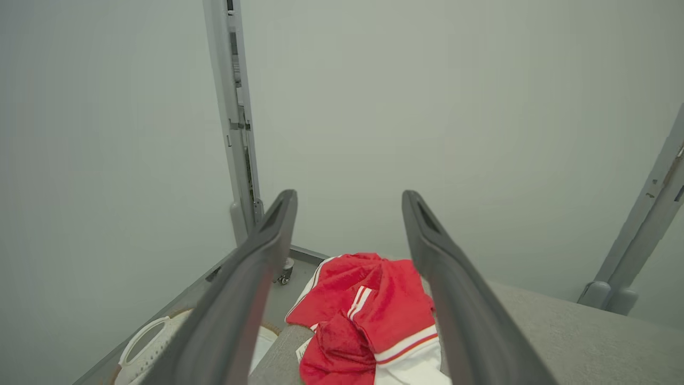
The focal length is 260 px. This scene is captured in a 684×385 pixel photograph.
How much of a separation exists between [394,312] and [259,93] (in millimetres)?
675

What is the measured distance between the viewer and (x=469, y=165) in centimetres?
59.7

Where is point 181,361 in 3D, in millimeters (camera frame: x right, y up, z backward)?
(-32, -35, -50)

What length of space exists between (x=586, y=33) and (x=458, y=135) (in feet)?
0.901

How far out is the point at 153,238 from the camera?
23.97 inches

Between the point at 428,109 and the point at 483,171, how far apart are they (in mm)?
189

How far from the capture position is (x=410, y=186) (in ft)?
2.202

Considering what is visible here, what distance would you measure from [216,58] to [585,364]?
0.909 metres

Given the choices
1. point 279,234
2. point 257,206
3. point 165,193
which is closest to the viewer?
point 279,234

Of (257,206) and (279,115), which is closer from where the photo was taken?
(279,115)

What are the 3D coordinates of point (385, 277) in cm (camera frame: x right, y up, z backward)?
(5.5, -11.8, -33.0)

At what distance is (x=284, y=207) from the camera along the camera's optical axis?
0.092 metres

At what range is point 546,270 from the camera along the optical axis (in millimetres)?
616

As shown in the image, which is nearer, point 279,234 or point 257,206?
point 279,234

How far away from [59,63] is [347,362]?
617 mm

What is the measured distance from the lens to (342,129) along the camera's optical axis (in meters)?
0.684

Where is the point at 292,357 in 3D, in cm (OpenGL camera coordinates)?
(-5.9, -20.7, -30.6)

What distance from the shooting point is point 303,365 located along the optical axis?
0.941ft

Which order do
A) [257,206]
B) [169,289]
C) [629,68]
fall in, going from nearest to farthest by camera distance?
[629,68], [169,289], [257,206]

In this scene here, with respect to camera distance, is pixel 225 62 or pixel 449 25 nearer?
pixel 449 25

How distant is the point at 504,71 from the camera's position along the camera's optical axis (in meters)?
0.505

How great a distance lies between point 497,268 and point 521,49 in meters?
0.513

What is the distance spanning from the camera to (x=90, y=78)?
43.7 cm
